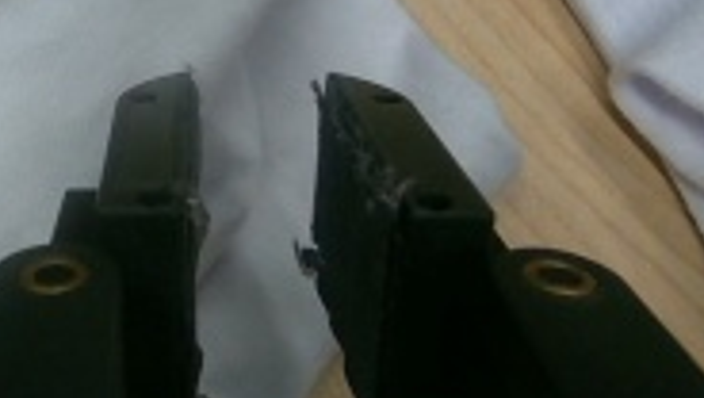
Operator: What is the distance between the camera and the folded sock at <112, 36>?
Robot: 124 mm
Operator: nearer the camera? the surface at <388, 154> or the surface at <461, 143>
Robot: the surface at <388, 154>
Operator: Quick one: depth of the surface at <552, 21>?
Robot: 169 mm
